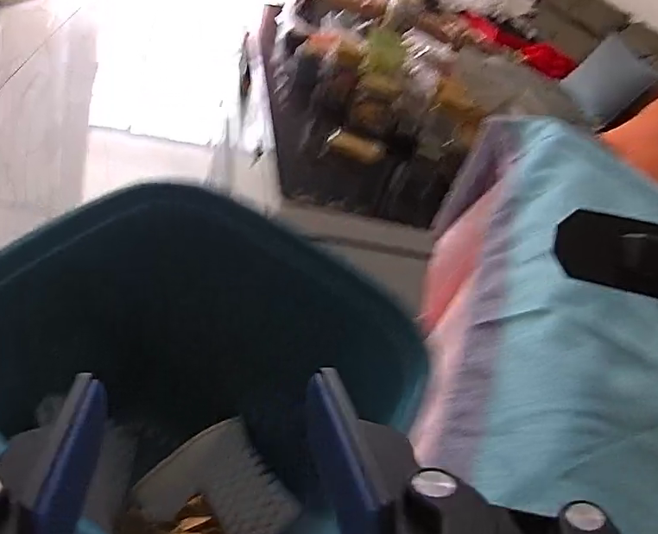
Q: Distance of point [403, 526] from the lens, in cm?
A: Around 7.2cm.
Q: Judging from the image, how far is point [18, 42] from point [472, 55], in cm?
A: approx 174.0cm
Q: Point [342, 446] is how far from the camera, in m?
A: I'd estimate 0.089m.
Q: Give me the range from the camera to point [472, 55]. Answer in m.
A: About 1.099m.
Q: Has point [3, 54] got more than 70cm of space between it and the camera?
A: Yes.
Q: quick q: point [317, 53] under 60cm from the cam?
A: No.
